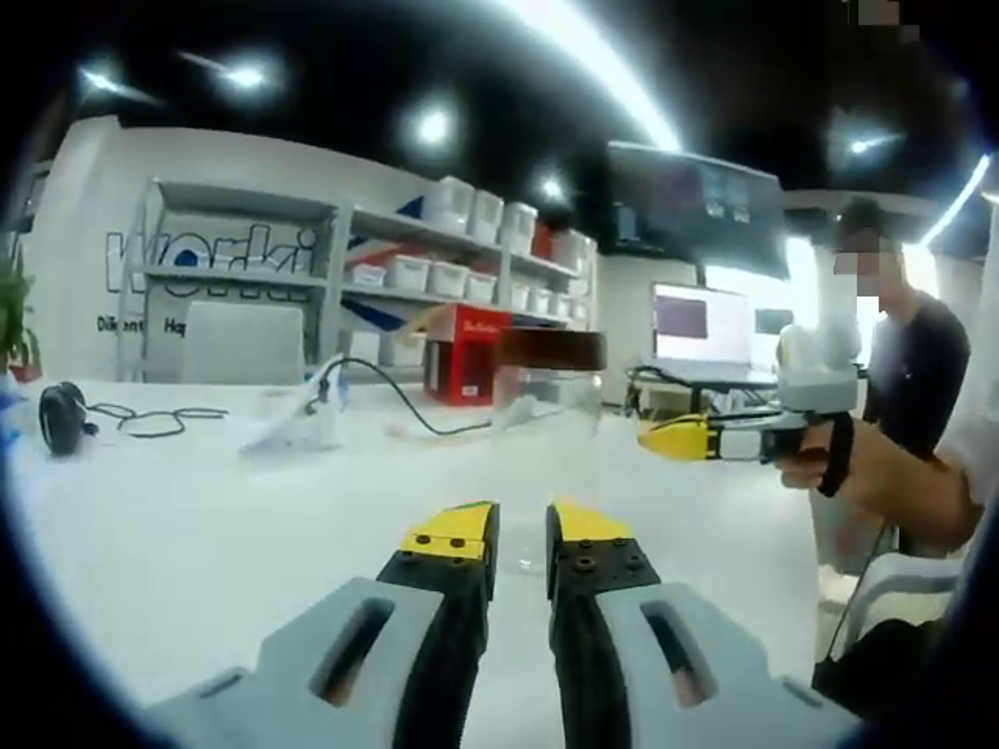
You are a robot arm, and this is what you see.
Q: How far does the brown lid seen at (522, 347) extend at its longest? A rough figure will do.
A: 7 cm
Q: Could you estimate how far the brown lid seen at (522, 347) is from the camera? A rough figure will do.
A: 20 cm
